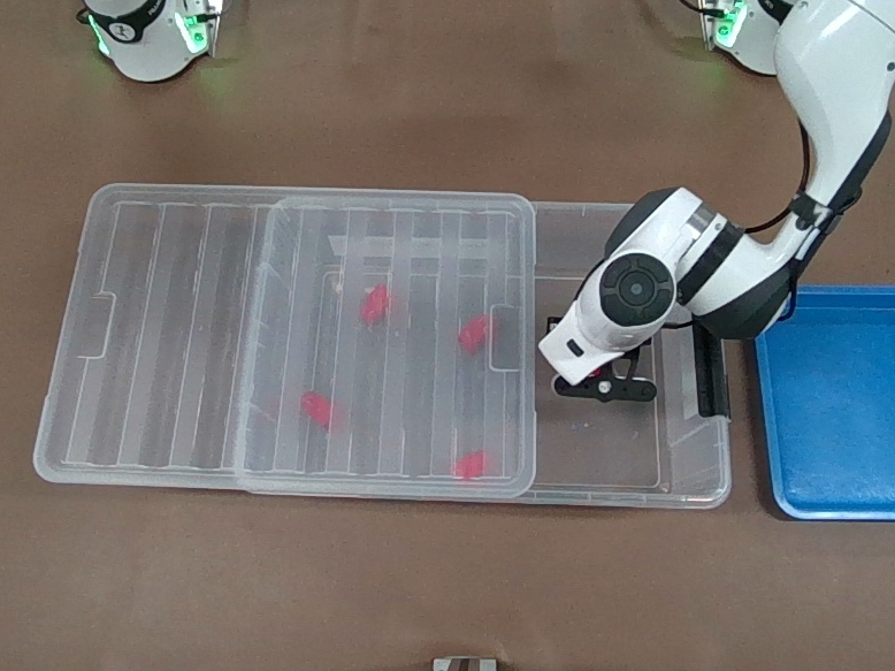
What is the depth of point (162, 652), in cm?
98.5
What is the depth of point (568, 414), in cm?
108.2
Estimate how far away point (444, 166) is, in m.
1.241
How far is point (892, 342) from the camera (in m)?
1.113
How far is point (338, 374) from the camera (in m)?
0.921
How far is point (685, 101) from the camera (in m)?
1.272
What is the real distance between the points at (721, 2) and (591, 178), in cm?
40.4
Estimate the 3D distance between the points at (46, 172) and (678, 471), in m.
1.121
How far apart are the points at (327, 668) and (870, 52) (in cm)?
93.5
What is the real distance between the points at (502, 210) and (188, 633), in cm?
70.6
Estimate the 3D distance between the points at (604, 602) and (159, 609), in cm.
60.1
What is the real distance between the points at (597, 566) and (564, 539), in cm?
5.7
